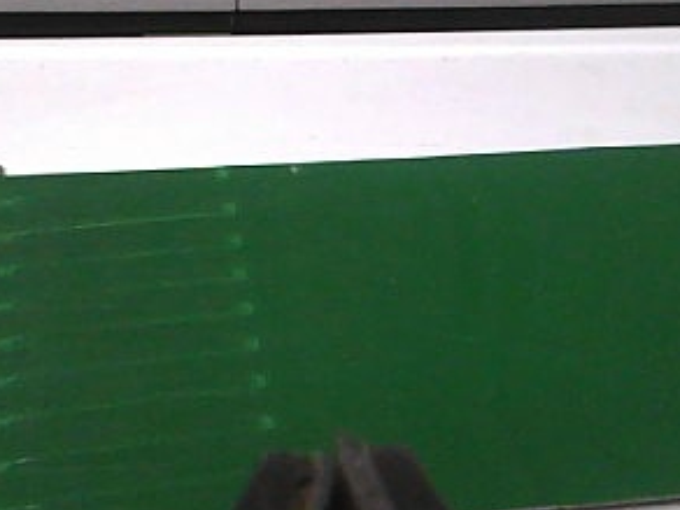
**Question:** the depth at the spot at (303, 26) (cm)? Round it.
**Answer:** 60 cm

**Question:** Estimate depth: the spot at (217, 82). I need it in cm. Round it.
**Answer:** 55 cm

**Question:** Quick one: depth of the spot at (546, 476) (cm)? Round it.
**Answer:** 32 cm

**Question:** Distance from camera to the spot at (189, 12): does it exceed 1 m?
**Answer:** No

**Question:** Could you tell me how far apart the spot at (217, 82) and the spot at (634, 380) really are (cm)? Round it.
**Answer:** 28 cm

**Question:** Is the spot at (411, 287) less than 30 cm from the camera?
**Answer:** No

